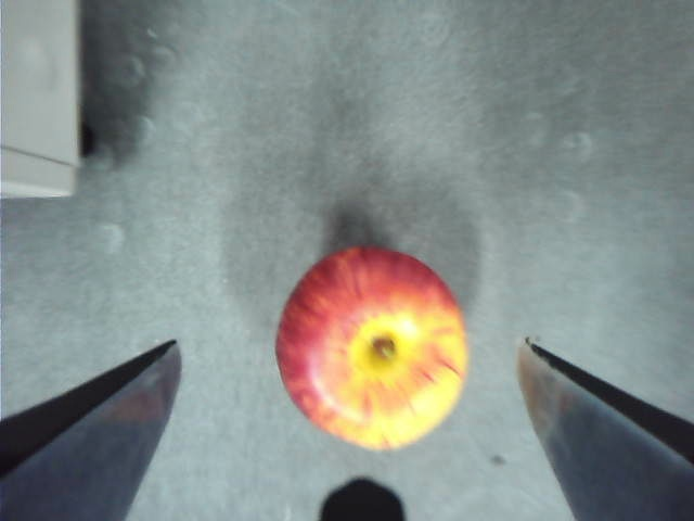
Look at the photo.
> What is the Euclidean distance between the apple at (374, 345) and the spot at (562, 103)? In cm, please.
~14.6cm
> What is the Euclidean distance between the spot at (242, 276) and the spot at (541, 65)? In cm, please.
~17.2cm
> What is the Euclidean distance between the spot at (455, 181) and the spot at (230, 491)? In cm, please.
~18.4cm
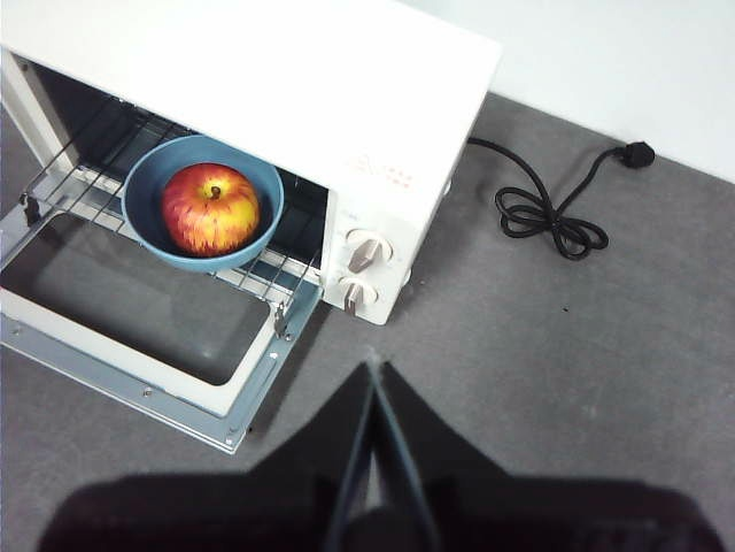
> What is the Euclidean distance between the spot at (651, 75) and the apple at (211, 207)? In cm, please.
~53.1cm
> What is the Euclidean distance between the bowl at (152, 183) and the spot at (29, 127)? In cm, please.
~12.4cm
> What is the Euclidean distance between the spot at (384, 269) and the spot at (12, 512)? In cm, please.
~34.4cm
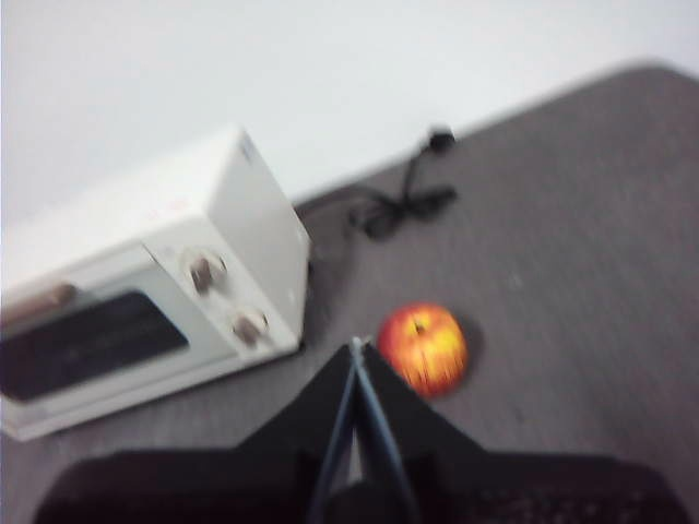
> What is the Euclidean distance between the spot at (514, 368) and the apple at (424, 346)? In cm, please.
~8.7cm
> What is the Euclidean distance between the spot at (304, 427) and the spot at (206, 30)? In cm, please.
~72.0cm
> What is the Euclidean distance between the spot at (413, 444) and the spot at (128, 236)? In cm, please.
~39.0cm
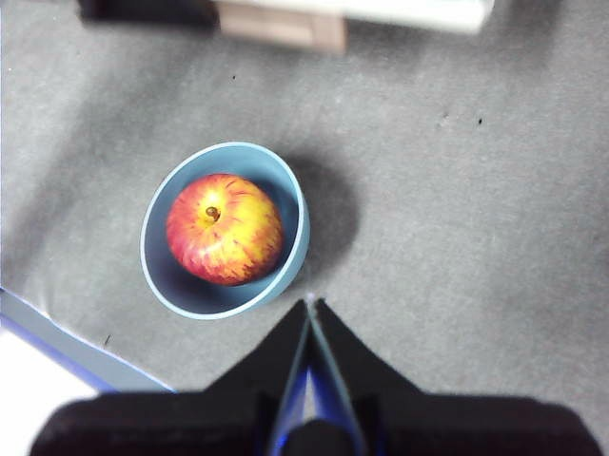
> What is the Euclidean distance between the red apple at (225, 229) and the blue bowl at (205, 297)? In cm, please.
~6.0cm
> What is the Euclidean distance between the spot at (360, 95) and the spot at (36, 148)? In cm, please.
~35.0cm
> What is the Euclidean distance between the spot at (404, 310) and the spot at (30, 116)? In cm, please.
~45.6cm
